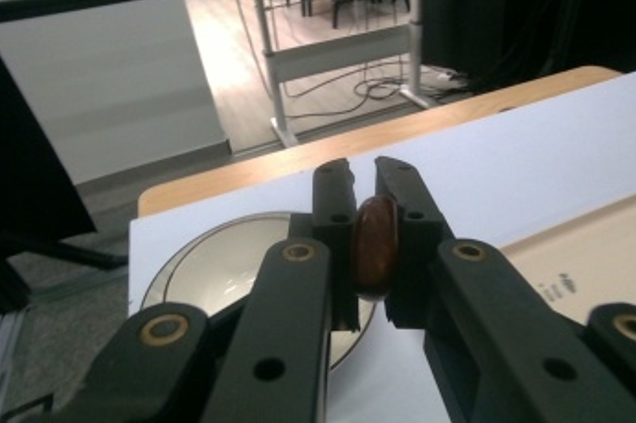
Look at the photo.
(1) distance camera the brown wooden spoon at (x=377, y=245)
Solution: Estimated at 8.5 centimetres.
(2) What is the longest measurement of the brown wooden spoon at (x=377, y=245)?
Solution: I'd guess 2.3 centimetres.
